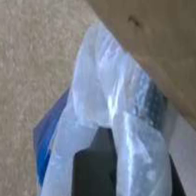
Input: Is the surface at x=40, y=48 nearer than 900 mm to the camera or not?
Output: Yes
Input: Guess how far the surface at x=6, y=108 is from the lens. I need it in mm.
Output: Roughly 466 mm from the viewpoint.
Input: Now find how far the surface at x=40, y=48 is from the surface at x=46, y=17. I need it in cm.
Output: About 5.8 cm apart.
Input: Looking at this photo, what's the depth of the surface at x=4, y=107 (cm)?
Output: It's 46.6 cm away.
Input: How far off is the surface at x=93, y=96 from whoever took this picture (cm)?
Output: 14.2 cm from the camera.
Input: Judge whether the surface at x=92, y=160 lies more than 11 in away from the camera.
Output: No
